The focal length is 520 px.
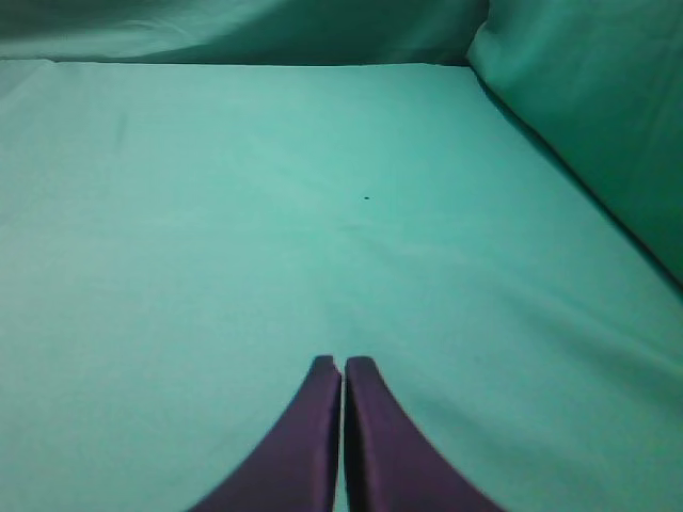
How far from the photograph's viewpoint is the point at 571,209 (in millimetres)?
367

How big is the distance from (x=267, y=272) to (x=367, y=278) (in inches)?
2.39

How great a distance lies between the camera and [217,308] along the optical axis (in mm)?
293

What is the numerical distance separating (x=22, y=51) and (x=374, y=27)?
34.2 cm

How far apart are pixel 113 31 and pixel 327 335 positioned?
0.39 meters

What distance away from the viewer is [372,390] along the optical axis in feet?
0.32

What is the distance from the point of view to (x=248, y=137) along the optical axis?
0.42m

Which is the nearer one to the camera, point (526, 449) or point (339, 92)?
point (526, 449)

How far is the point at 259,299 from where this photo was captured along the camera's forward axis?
0.30 meters

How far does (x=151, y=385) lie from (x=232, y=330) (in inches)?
1.90

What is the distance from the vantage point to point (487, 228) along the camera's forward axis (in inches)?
13.73

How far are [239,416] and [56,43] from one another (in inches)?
17.21

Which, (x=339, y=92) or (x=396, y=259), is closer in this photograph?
(x=396, y=259)

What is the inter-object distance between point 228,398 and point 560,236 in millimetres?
232

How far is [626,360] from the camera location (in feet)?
0.91

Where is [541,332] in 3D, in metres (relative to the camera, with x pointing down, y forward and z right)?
(0.052, 0.289, 0.108)

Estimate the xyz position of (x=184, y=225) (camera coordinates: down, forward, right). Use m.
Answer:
(-0.007, 0.344, -0.105)

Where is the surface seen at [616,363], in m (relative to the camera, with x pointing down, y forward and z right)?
(0.066, 0.275, 0.142)

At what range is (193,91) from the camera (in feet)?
1.55

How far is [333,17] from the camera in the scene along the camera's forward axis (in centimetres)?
52.0
